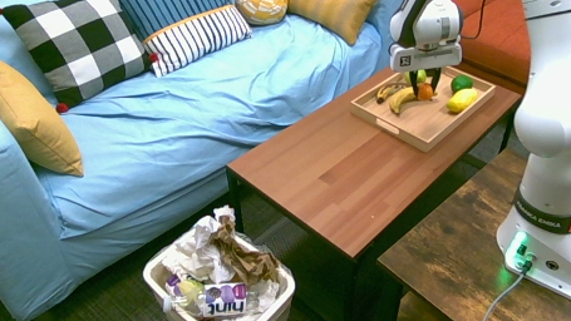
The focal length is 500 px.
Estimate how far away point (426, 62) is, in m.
1.388
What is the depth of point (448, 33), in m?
1.214
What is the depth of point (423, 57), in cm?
137.8
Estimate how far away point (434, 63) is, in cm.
139.3
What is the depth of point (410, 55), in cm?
137.3
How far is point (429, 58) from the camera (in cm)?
138.3
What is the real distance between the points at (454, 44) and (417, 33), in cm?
21.8
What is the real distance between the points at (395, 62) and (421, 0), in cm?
30.0
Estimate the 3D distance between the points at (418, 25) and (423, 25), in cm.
2.2
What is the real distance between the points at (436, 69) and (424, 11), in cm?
32.1
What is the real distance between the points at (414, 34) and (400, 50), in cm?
17.3
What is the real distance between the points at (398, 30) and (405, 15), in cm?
4.8
